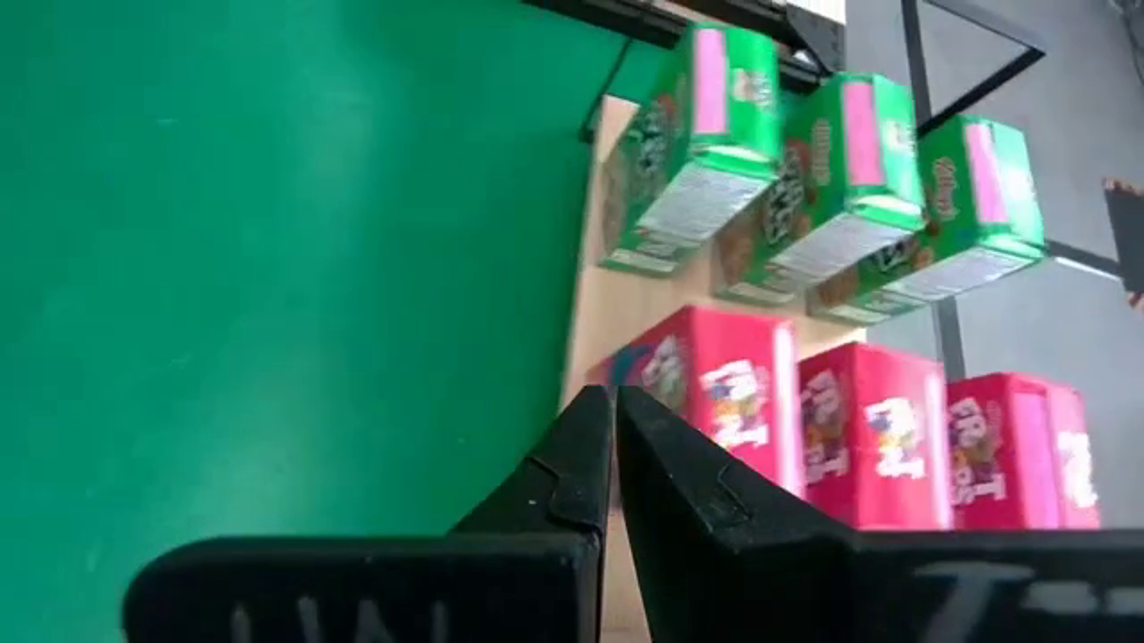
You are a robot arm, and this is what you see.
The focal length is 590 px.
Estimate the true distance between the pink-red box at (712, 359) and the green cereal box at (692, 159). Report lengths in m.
0.081 m
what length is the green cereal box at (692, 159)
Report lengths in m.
0.130 m
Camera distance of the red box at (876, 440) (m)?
0.208 m
